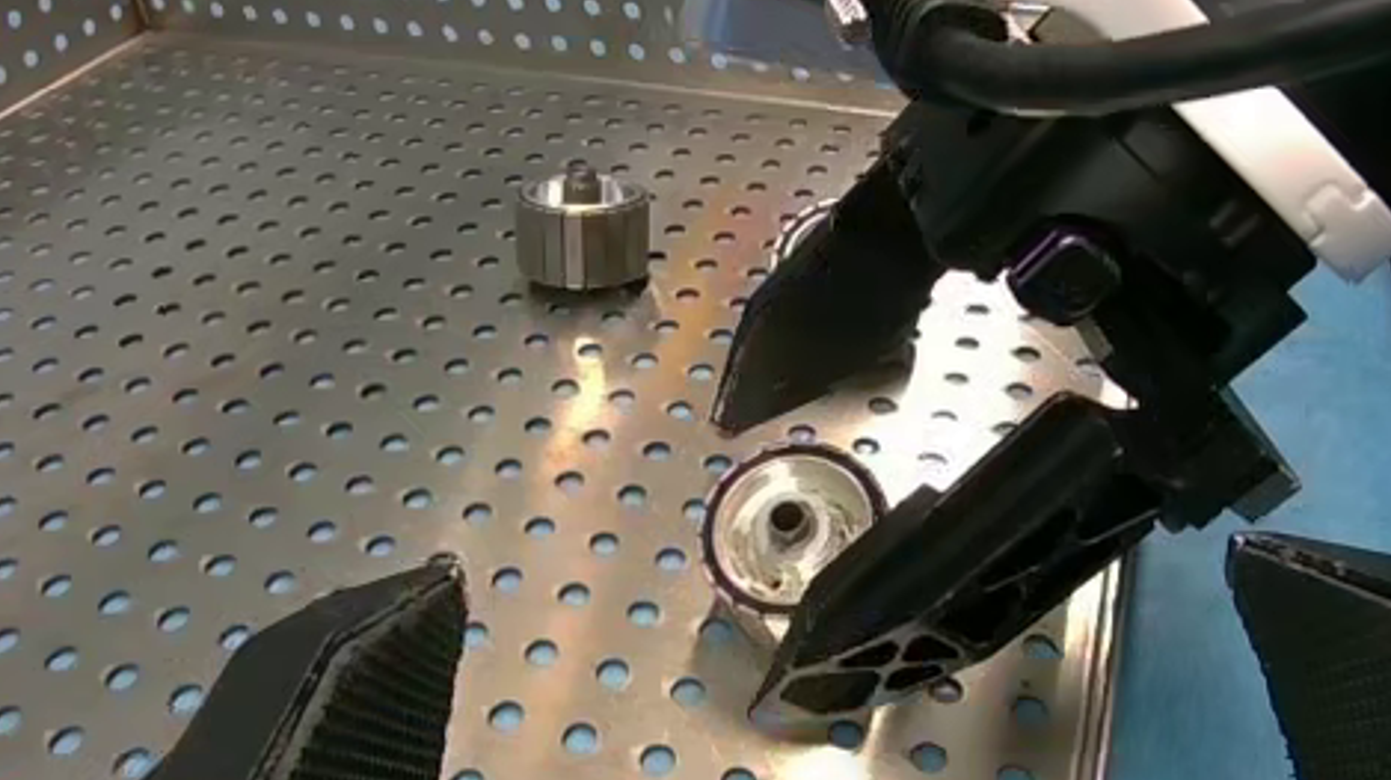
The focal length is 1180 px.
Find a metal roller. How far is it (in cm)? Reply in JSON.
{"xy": [576, 215], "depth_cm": 28.7}
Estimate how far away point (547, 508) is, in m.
0.244
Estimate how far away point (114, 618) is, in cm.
22.5
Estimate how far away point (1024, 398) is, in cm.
26.5
